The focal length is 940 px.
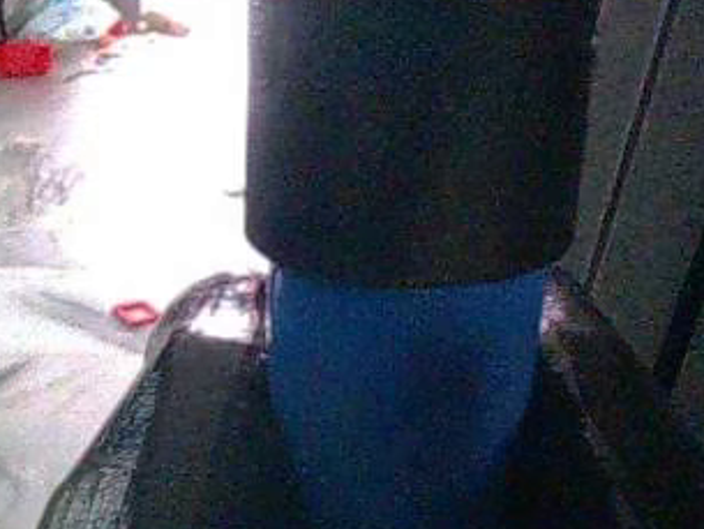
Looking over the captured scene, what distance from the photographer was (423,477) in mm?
67

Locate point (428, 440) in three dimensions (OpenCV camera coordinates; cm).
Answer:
(0.5, 1.2, 6.6)

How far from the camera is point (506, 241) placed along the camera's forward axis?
0.062m

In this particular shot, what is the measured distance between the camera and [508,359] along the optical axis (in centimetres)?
6.6

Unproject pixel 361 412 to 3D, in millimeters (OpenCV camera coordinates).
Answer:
(1, 10, 65)

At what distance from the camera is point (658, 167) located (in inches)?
19.70

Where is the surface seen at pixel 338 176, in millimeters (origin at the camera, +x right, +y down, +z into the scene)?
(-1, -6, 61)

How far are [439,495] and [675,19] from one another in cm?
44.3

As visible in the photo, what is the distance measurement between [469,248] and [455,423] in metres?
0.013

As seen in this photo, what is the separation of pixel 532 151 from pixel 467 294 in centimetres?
1.0

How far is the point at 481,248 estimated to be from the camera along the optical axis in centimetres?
6.1

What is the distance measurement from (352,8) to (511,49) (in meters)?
0.010

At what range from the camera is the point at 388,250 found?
0.061m

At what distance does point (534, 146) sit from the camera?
2.43 inches

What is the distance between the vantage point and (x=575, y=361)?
2.89 inches

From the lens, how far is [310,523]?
0.228 ft
